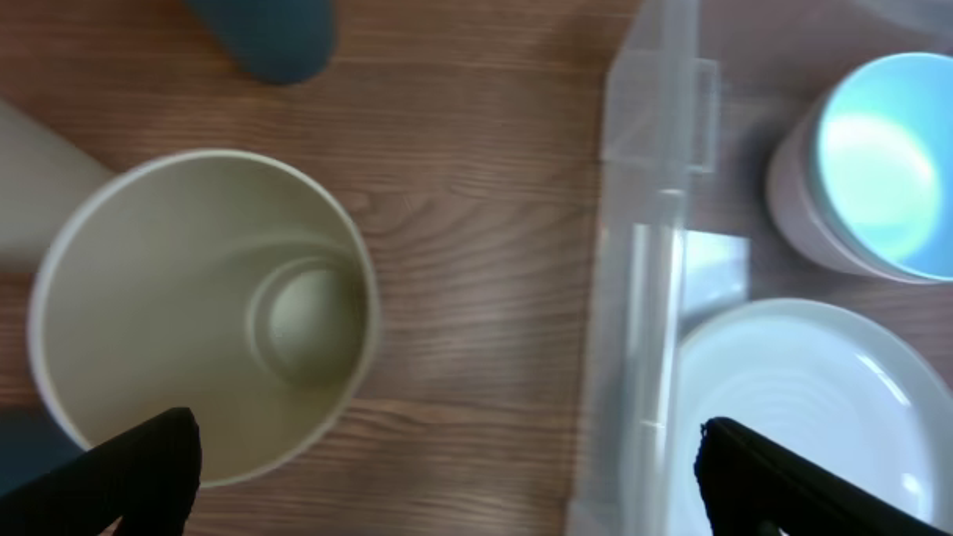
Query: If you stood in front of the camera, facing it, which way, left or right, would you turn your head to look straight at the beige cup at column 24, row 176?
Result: Right.
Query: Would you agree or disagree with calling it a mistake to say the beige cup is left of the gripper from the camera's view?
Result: Disagree.
